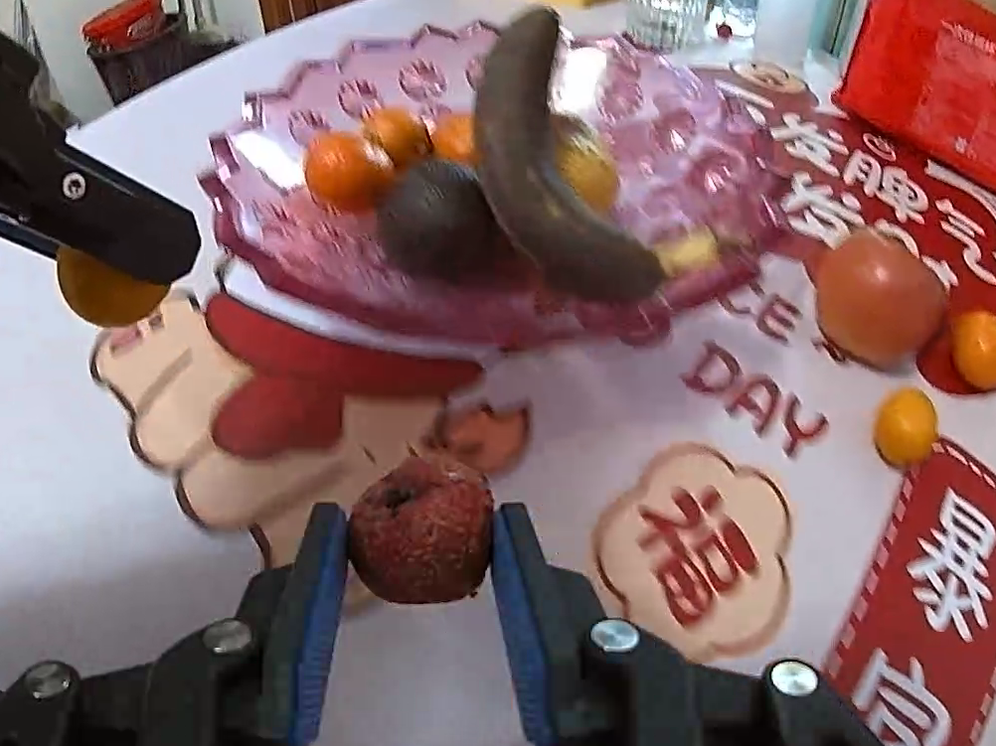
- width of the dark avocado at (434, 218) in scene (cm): 4.9
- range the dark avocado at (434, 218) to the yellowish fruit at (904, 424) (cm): 22.6
